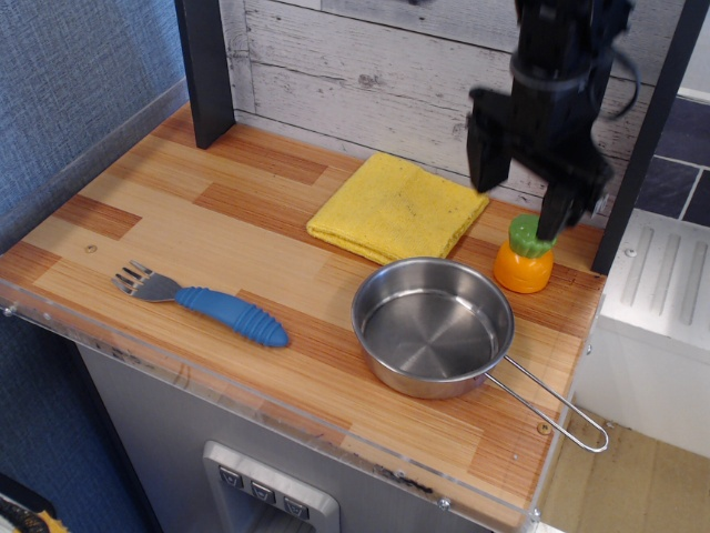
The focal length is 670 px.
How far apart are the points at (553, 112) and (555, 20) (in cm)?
5.0
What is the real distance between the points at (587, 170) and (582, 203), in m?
0.024
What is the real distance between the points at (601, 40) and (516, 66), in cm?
4.1
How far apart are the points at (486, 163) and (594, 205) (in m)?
0.079
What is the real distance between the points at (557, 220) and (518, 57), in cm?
9.5
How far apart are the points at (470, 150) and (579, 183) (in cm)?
7.8
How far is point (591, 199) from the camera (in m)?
0.366
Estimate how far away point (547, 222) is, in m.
0.392
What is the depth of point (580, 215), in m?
0.401
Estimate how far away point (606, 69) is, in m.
0.355
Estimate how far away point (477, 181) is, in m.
0.432
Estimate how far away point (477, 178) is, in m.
0.429
